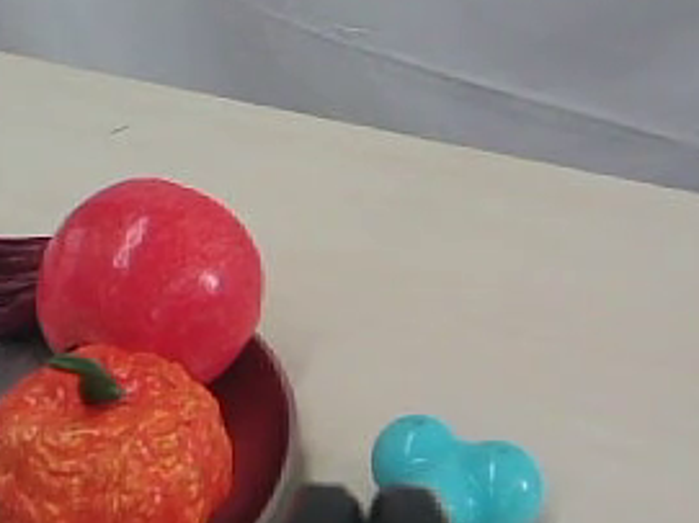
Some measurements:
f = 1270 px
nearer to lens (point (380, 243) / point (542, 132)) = point (380, 243)
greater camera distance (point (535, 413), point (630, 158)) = point (630, 158)
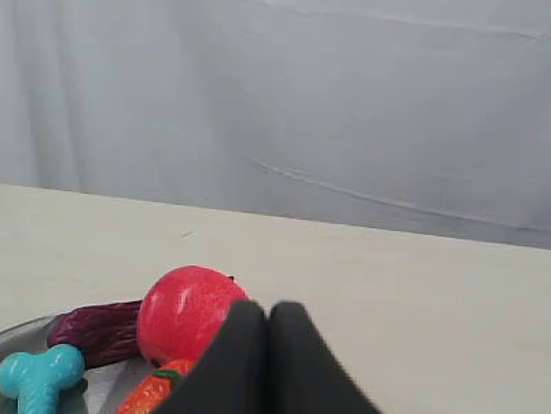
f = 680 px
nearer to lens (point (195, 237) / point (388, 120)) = point (195, 237)
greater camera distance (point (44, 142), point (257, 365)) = point (44, 142)
